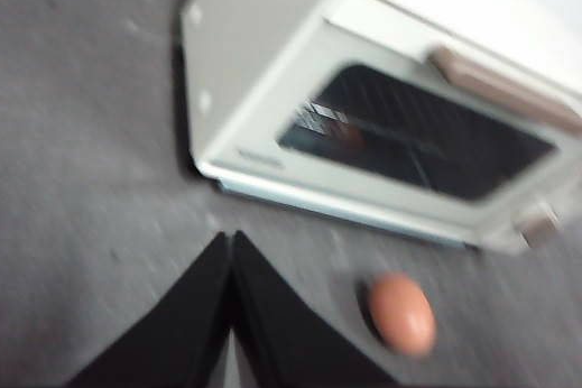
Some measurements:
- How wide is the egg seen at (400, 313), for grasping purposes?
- About 45 millimetres.
